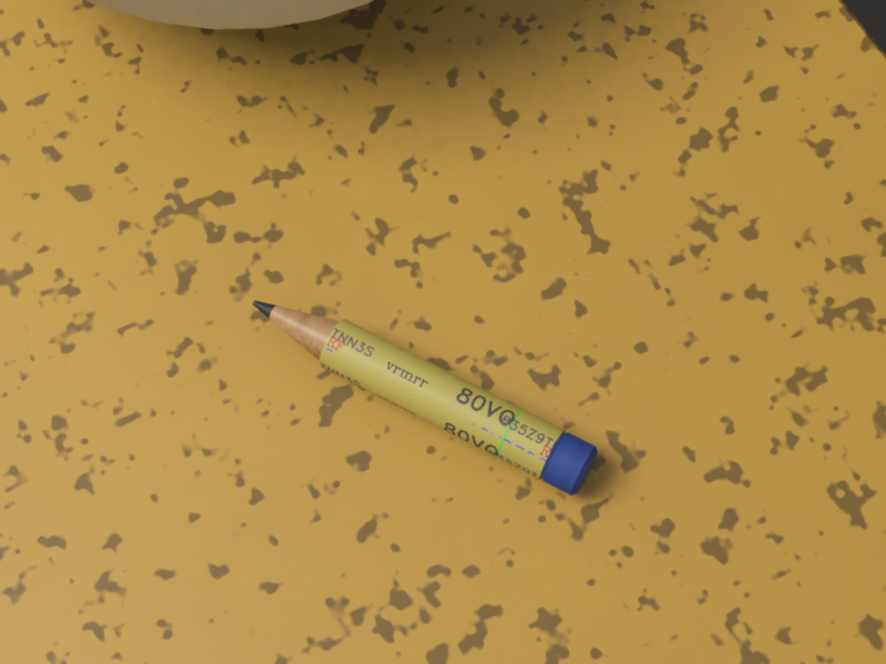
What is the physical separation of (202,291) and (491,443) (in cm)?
9.2

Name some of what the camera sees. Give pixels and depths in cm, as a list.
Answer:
- marker [440, 398]: 46.4 cm

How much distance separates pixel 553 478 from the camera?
459mm

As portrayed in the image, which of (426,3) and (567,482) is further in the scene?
(426,3)

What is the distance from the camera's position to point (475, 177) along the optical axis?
507 mm

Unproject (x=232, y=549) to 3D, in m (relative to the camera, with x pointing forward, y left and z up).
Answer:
(0.461, 0.054, -0.055)

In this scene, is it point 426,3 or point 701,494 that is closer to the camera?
point 701,494

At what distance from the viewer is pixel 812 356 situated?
484mm

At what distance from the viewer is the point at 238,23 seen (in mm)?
475

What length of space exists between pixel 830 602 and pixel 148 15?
231mm

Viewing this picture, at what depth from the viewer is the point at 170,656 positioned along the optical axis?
44.9cm

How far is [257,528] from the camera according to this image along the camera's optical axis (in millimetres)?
463

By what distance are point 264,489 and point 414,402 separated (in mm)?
45

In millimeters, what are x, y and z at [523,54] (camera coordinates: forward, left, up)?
(525, -23, 81)

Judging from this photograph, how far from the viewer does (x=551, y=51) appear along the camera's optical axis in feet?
1.724

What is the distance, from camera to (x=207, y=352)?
0.485 m

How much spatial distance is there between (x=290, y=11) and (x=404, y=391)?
10.2cm

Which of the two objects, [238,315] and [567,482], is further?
[238,315]
